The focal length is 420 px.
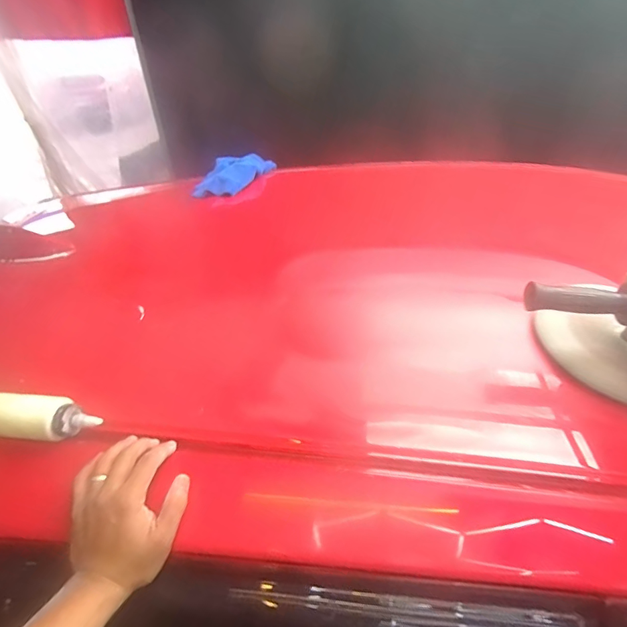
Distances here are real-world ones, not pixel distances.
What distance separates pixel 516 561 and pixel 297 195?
104.8 centimetres

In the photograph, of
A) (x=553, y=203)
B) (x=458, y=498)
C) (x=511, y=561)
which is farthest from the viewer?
(x=553, y=203)

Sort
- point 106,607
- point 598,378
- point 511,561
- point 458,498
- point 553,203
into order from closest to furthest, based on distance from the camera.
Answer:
point 106,607 → point 511,561 → point 458,498 → point 598,378 → point 553,203

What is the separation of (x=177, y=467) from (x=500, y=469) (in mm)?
376

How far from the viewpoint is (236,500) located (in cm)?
48.7

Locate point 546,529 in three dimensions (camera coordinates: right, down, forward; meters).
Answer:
(0.244, 0.226, 0.442)

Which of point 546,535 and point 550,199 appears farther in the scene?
point 550,199

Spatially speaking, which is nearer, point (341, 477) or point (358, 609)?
point (358, 609)

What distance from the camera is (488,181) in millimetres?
1255

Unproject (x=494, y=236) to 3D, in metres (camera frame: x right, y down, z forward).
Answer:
(0.543, -0.231, 1.273)

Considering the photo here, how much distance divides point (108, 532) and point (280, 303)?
39.9cm

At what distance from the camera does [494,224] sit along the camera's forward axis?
1265mm

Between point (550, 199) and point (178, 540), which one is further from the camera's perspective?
point (550, 199)

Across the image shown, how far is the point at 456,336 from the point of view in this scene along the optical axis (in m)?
0.730

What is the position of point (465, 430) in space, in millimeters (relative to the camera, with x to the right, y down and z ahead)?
(187, 143, 519)

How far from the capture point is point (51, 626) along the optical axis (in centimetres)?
36.1

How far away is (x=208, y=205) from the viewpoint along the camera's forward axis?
104.6cm

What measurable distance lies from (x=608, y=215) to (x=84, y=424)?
1376 millimetres

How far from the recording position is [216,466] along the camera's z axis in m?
0.502

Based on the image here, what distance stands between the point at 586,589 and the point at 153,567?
1.407 feet

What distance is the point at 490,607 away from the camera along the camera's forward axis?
42.5cm

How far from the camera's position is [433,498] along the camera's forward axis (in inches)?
19.21

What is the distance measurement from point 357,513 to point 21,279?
2.597 ft
